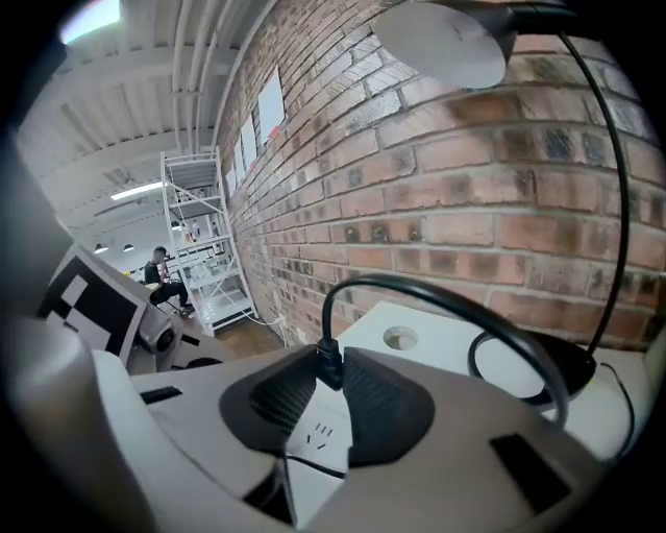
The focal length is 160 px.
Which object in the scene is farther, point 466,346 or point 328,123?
point 328,123

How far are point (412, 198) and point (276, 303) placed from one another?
0.970 meters

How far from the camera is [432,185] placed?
21.5 cm

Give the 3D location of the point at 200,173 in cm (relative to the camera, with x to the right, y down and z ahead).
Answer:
(-157.8, -110.6, 137.4)

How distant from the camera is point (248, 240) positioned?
3.573 ft

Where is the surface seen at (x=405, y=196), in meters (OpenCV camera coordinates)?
(0.131, -0.126, 0.254)

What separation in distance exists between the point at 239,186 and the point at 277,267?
0.716 meters

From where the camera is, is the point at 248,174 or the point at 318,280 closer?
the point at 318,280

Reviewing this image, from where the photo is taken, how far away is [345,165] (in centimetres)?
32.2

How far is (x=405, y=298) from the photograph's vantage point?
0.315 metres

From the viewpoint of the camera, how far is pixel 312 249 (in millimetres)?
515

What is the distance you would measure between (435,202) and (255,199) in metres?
0.850

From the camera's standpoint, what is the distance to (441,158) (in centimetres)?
18.8

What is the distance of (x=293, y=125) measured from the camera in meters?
0.395

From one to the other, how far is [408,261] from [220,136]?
7.109ft

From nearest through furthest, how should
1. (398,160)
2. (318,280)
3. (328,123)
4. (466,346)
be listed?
(466,346) → (398,160) → (328,123) → (318,280)

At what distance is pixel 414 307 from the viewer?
304 mm

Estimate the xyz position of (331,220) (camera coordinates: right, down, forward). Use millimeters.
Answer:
(-3, -123, 411)

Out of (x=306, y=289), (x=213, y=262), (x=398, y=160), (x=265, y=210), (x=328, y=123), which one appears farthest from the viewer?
(x=213, y=262)

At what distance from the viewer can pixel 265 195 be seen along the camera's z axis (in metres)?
0.670

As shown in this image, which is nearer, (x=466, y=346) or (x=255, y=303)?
(x=466, y=346)

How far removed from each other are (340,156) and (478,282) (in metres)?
0.378

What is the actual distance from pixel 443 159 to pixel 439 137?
37mm
